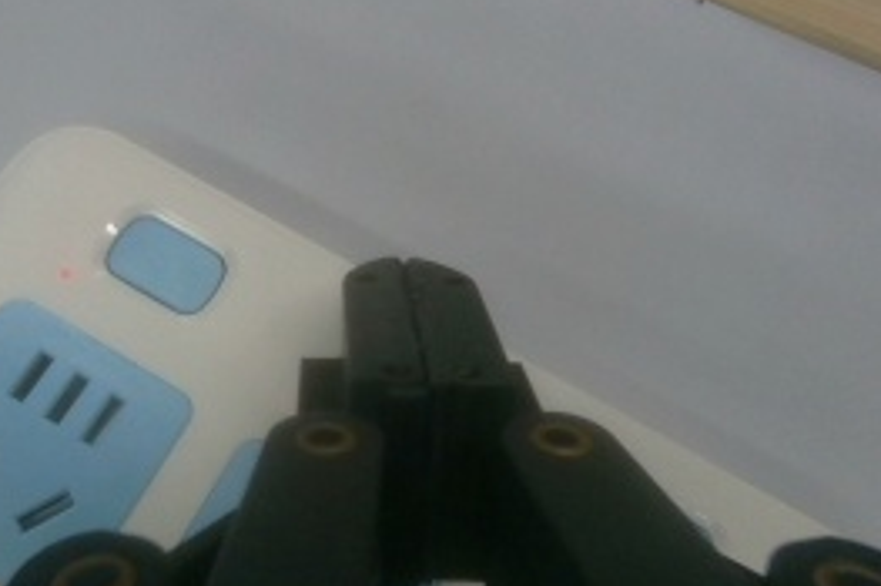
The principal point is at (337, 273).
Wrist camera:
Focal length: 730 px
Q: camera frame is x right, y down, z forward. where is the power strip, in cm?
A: (-4.1, 1.8, 10.6)
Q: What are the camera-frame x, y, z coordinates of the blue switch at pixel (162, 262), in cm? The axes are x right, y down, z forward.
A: (-2.8, -0.2, 11.5)
